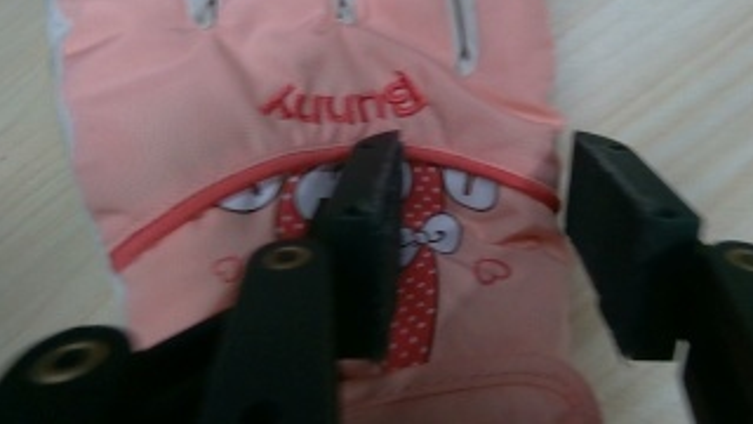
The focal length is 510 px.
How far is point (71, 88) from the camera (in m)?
0.094
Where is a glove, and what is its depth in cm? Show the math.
Position in the image: (245, 55)
Edge pixels: (69, 140), (554, 140)
Apparent span = 554 - 69 = 485 px
Actual span ≈ 8.6 cm
Depth = focal length × actual span / apparent span = 510 × 8.6 / 485 = 9.0 cm
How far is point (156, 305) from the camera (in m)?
0.077
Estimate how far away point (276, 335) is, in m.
0.053
